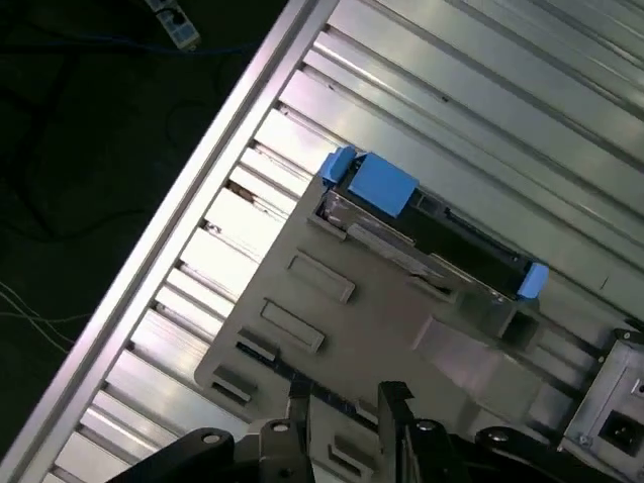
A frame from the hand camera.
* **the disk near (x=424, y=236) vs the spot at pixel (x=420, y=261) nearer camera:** The disk near (x=424, y=236)
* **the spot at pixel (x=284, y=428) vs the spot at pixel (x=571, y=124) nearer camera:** The spot at pixel (x=284, y=428)
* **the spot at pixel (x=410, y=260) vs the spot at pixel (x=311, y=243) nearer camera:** The spot at pixel (x=410, y=260)
